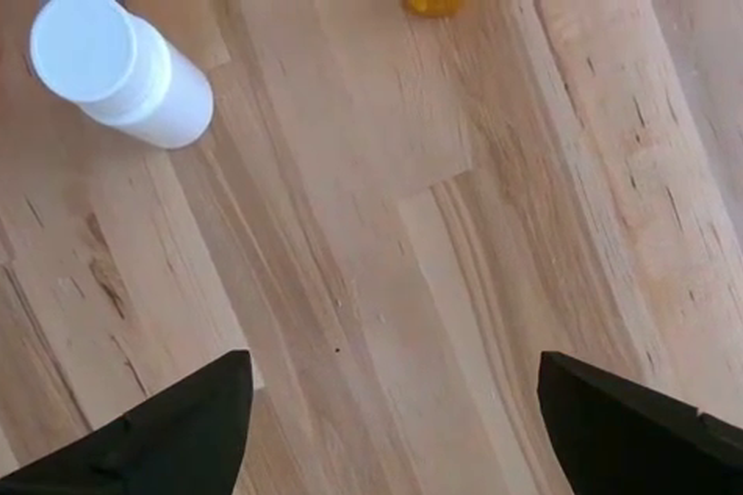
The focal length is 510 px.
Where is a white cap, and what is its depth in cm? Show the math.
Location: (93, 63)
Edges: (32, 58), (154, 58)
Size in the image = 154 − 32 = 122 px
Physical size ≈ 3.8 cm
Distance = focal length × physical size ÷ size in the image = 510 × 3.8 ÷ 122 = 15.9 cm
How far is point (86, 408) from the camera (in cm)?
24.4
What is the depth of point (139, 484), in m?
0.060
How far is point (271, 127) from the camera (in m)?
0.230
